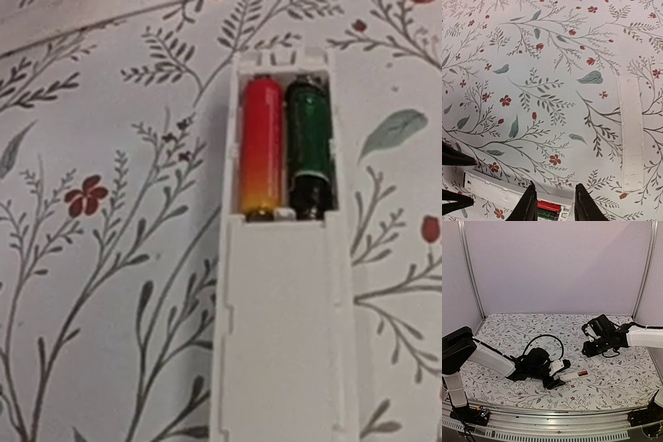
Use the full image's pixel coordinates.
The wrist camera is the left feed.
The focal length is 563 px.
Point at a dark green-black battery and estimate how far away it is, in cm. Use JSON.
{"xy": [307, 147], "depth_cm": 13.3}
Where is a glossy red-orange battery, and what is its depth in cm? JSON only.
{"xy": [261, 147], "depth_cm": 13.4}
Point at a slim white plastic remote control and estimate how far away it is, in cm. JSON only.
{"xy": [279, 428], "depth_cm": 10.3}
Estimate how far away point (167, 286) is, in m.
0.145
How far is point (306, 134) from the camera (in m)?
0.135
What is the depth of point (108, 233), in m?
0.154
